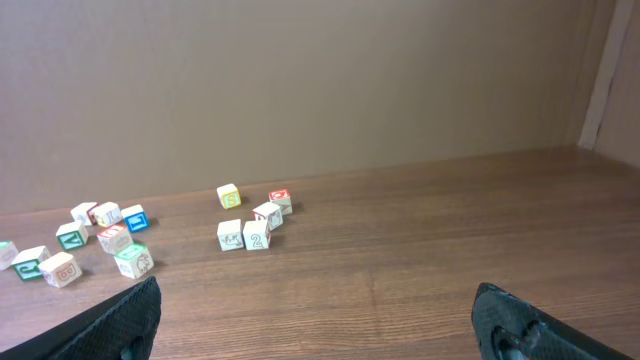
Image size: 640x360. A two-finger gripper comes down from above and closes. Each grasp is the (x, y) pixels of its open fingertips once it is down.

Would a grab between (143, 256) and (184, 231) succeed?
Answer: No

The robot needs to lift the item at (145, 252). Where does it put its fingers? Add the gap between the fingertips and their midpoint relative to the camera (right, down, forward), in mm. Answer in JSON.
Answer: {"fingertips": [[112, 276], [159, 255]], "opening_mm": 58, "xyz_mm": [-238, 114, 426]}

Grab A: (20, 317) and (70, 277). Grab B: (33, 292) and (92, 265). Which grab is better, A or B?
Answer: B

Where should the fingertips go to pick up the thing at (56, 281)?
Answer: [[37, 292], [81, 259]]

